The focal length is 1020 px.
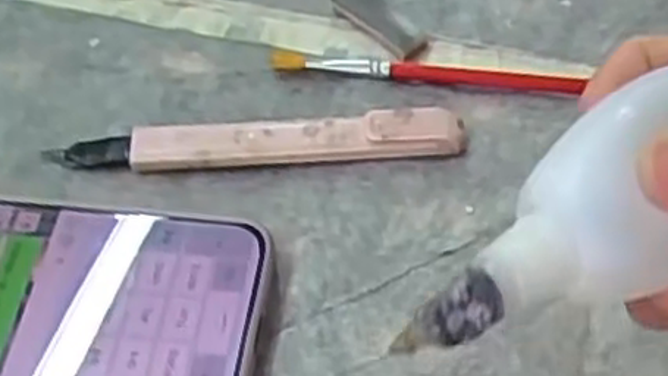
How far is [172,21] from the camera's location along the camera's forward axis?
41.3 cm

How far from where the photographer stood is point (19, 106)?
1.251 feet

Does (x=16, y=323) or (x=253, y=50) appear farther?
(x=253, y=50)

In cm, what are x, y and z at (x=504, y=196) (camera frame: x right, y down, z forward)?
(5.8, 0.3, 34.5)

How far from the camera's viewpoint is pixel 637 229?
20.3 cm

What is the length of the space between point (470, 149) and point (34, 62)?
0.543 ft

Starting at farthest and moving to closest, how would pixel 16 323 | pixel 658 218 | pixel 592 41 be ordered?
pixel 592 41
pixel 16 323
pixel 658 218

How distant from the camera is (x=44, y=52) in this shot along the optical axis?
1.311ft

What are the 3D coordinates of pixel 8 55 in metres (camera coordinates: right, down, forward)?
(-0.120, -0.049, 0.396)

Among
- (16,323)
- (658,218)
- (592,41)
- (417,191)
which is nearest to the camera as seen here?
(658,218)

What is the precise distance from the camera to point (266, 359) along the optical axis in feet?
1.024

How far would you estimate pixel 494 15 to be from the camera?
1.327ft

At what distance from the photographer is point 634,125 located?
0.207m

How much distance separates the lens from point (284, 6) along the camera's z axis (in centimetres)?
41.6

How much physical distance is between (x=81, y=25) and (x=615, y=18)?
209mm

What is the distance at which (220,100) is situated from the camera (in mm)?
382

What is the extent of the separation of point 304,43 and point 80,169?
9.8 centimetres

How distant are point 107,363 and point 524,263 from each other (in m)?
0.150

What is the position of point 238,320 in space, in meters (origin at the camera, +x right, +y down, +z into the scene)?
(-0.028, 0.040, 0.312)

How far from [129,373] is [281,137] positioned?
99 millimetres

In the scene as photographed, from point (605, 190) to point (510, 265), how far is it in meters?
0.025

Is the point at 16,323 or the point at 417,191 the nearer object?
the point at 16,323
